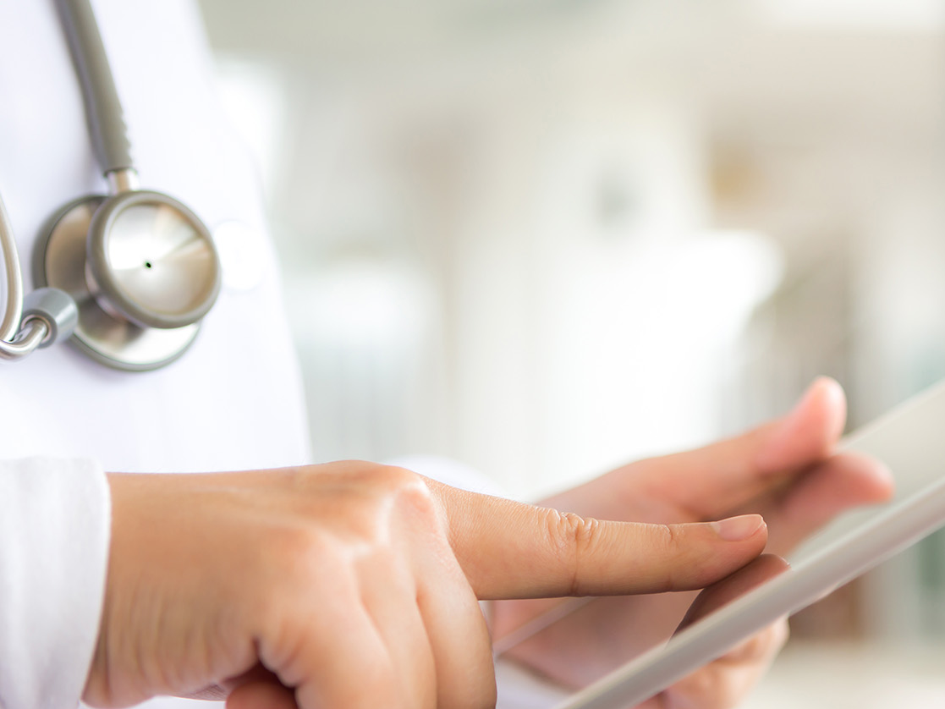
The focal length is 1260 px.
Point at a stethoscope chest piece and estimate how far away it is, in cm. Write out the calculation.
Position in the image: (130, 275)
Opposite edges: (68, 204), (190, 345)
Size in pixels = √((190 - 68)² + (345 - 204)²) = 186 px
Real size ≈ 4.5 cm
Depth = focal length · real size / size in pixels = 1260 · 4.5 / 186 = 30.5 cm
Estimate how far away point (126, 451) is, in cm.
30.7
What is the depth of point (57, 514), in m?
0.21
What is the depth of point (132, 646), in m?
0.21
